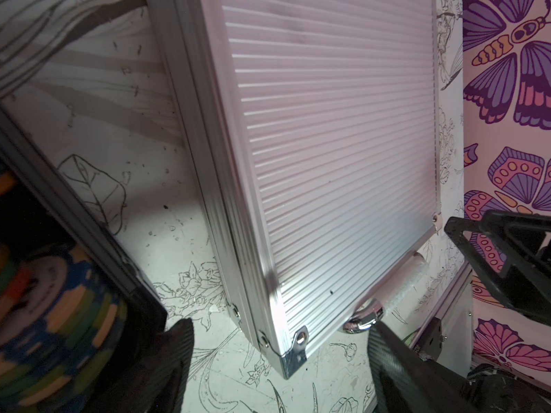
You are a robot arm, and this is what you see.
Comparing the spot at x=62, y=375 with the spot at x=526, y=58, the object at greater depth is the spot at x=526, y=58.
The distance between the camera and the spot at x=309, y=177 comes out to 11.7cm.
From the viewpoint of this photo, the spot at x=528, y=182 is 40.0cm away.
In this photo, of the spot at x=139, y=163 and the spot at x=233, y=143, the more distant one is the spot at x=139, y=163.
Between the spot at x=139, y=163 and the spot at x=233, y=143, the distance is 6.6cm.
